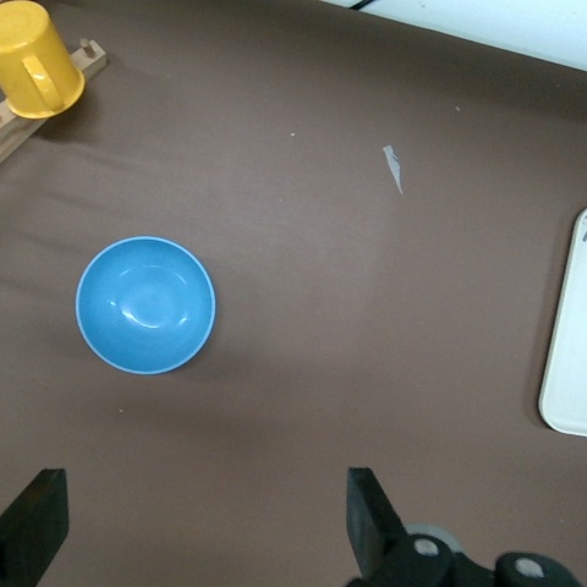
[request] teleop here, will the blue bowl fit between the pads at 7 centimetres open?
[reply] No.
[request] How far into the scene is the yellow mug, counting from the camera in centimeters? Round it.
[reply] About 39 centimetres.
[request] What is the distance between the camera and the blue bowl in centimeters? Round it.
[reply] About 50 centimetres.
